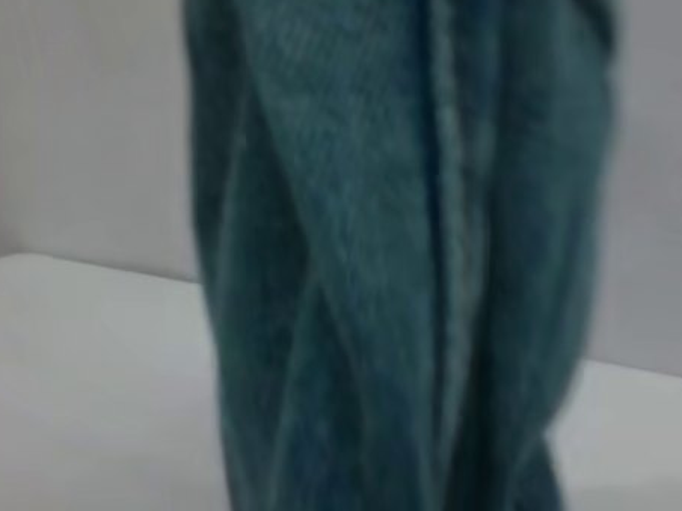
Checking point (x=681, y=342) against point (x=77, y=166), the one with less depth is point (x=681, y=342).
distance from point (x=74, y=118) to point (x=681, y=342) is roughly 413 millimeters
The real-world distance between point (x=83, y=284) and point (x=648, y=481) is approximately 433 millimeters.
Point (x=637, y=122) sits 374 millimeters from the camera.
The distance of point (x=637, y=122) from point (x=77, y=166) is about 404 millimeters.
